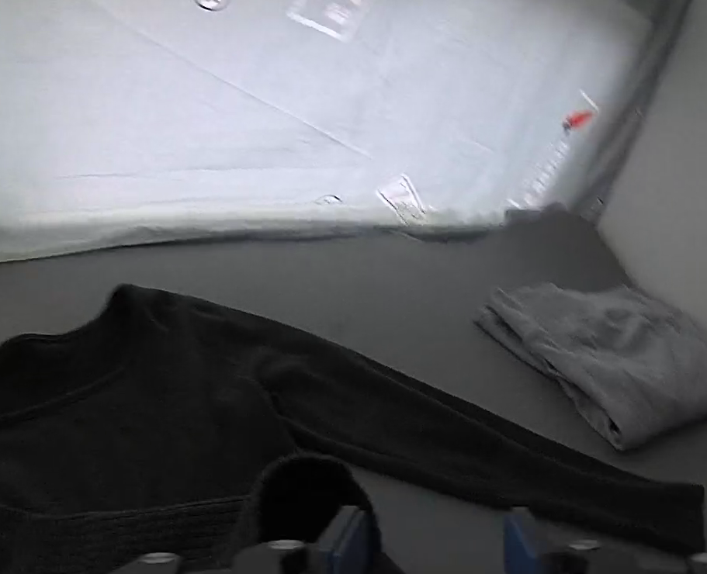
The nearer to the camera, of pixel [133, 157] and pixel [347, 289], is pixel [133, 157].
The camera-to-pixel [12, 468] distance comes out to 12.8 in.
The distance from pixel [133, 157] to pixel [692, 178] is 30.2 in.
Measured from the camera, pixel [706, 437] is 23.0 in away.
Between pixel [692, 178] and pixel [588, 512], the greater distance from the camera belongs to pixel [692, 178].
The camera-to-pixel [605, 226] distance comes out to 36.6 in.
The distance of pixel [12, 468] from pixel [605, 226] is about 36.2 in.
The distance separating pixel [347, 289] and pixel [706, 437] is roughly 18.2 in.
